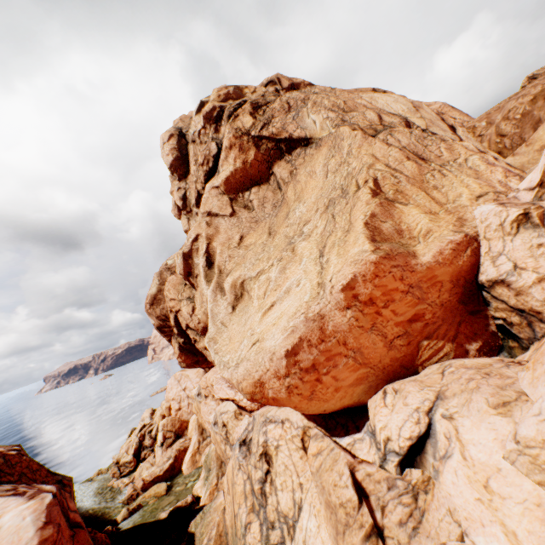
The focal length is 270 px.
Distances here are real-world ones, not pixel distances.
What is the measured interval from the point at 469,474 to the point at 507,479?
98cm

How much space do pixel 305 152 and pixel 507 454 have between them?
16.6 m

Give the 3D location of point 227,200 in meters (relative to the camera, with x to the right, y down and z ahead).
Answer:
(-2.78, -4.47, 16.92)

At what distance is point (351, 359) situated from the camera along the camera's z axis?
10.2 metres

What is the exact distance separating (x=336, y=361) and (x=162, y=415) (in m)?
44.3

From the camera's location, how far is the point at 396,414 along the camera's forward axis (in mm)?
8984

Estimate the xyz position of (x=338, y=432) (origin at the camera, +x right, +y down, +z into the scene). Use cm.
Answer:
(270, 653, 1114)

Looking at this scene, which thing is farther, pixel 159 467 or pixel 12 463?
pixel 159 467

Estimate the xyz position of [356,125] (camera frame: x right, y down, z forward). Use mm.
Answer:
(5064, -8869, 16453)

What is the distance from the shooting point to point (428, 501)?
751cm

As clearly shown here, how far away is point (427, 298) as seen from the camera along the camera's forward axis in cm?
1043

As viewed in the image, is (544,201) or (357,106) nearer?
(544,201)

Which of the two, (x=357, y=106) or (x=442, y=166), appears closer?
(x=442, y=166)

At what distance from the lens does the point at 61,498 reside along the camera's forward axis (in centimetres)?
1639

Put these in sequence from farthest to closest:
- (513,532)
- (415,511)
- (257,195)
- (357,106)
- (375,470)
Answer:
(357,106) > (257,195) > (375,470) > (415,511) > (513,532)

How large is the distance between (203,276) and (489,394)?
12.9m

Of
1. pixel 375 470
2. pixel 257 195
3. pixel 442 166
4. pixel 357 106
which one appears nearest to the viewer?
pixel 375 470

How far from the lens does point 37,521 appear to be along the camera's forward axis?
1241cm

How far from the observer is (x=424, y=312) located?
34.5ft

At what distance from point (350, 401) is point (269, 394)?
3.38 m

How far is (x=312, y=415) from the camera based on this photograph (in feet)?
39.9

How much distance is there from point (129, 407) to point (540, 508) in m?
93.9

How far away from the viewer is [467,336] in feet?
35.5
